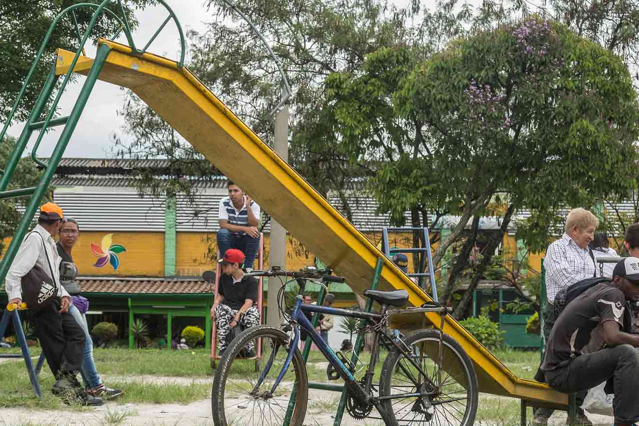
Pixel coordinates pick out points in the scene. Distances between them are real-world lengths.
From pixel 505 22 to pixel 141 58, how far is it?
18639mm

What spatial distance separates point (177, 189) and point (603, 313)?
22.7 m

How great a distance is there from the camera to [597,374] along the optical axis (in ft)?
20.7

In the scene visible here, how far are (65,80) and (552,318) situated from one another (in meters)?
4.47

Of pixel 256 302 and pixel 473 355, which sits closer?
pixel 473 355

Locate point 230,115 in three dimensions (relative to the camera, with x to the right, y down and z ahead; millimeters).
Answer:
(-534, -580, 5961)

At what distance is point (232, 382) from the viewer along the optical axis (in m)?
5.56

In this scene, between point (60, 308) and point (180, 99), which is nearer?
point (180, 99)

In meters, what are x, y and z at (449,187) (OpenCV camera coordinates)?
(3.01, -0.58, 23.09)

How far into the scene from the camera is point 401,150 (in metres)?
24.2

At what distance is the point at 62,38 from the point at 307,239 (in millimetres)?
14876

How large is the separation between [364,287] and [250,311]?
14.0 ft

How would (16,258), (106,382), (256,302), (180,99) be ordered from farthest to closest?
(256,302) → (106,382) → (16,258) → (180,99)

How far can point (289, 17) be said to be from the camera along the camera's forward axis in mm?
26193

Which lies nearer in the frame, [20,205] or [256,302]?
[256,302]

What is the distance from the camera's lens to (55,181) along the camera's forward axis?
38.4 meters

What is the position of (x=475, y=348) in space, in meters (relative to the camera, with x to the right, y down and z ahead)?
(1.04, 0.91, 6.64)

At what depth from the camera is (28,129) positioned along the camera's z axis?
18.4ft

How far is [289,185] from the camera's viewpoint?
6112mm

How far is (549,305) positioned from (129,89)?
3.99 metres

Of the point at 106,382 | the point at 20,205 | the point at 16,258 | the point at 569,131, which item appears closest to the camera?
the point at 16,258

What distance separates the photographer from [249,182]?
6.20 metres

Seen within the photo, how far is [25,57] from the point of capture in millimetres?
19600
